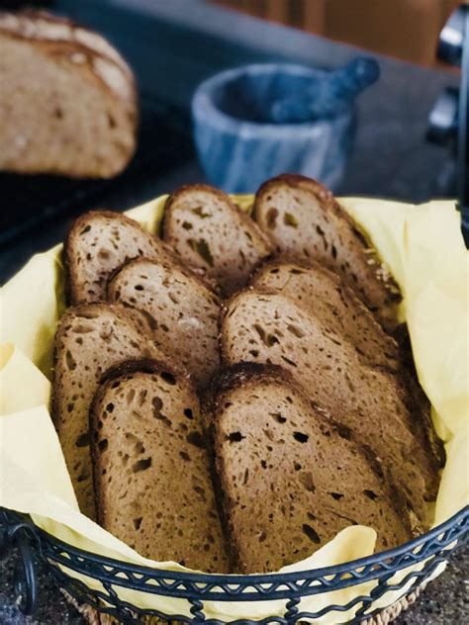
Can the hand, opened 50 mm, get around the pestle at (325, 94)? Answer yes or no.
yes
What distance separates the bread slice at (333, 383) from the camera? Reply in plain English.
Its depth is about 604 mm.
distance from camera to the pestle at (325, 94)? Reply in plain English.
The depth is 815 mm.
